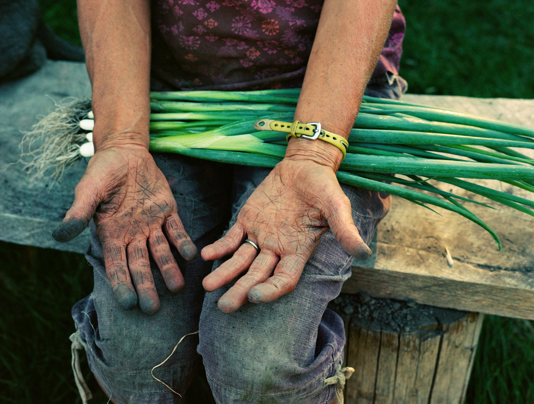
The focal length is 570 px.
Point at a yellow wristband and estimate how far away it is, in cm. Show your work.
Location: (303, 132)
Edge pixels: (256, 121), (348, 143)
Apparent size = √((348 - 256)² + (143 - 121)²) = 95 px
Real size ≈ 9.8 cm
Depth = focal length · real size / apparent size = 570 · 9.8 / 95 = 58.8 cm
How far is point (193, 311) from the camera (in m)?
0.598
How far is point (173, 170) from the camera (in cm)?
67.1
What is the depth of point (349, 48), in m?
0.592
